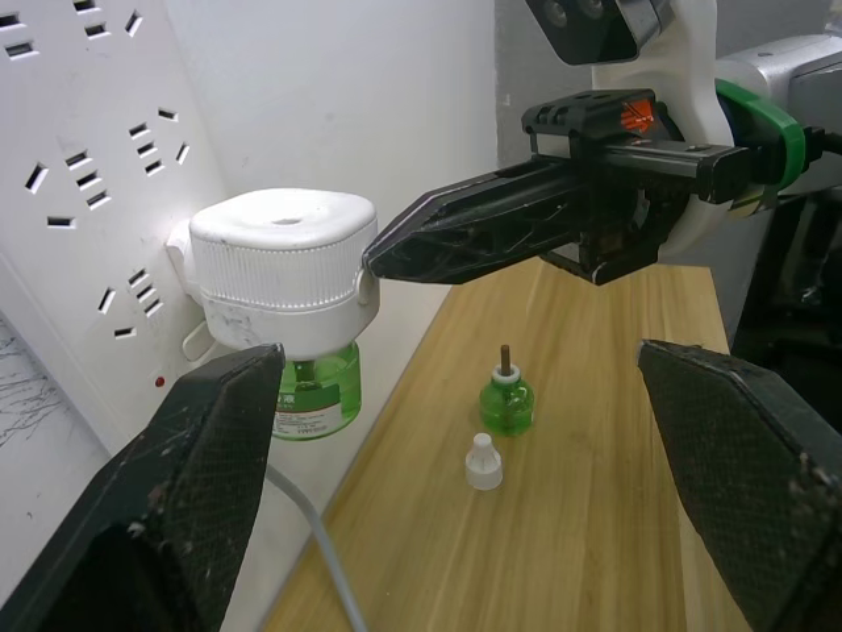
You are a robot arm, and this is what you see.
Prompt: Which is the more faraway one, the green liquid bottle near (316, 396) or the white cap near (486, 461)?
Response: white cap

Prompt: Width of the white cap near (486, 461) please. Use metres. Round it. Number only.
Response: 0.03

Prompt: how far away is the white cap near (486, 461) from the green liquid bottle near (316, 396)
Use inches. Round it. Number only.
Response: 9

